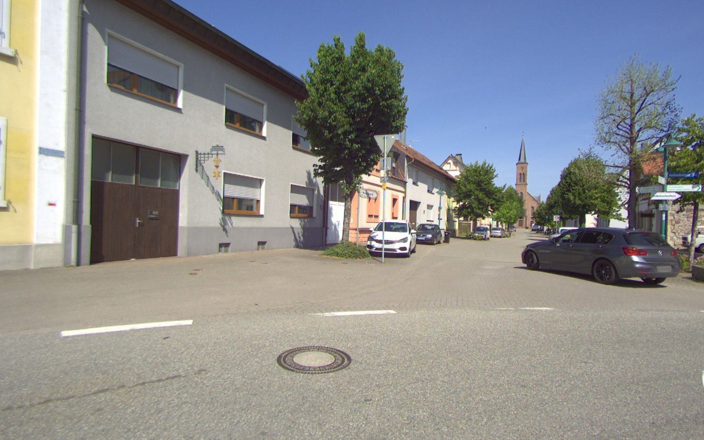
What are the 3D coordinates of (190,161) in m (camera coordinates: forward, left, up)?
(12.21, 5.20, 1.82)

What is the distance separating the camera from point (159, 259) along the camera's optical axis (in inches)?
433

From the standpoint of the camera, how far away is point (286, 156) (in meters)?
16.8

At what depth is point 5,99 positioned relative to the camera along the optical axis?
26.6ft

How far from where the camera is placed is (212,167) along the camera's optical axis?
13.0 meters

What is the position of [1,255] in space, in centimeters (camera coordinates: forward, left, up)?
(805, 744, -72)

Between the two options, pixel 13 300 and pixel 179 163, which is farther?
pixel 179 163

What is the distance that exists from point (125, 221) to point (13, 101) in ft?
12.0

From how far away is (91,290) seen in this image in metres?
6.76

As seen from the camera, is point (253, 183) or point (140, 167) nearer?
point (140, 167)

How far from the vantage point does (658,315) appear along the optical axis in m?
6.37

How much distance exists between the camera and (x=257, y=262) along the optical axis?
37.1 ft

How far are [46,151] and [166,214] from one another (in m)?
3.65

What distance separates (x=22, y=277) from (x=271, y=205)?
29.9 ft

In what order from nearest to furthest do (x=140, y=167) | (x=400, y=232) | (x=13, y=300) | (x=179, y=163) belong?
(x=13, y=300), (x=140, y=167), (x=179, y=163), (x=400, y=232)

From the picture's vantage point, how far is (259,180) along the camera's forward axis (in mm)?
15440

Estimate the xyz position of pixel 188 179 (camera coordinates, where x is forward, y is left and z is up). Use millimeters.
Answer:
(12151, 5269, 1244)

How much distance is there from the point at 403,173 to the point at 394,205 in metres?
3.17

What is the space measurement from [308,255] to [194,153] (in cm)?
506

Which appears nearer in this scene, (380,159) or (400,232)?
(380,159)

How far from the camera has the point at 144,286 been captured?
24.2ft

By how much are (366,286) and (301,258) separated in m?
4.93

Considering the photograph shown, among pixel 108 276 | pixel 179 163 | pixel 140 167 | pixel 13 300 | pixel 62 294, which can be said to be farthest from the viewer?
pixel 179 163
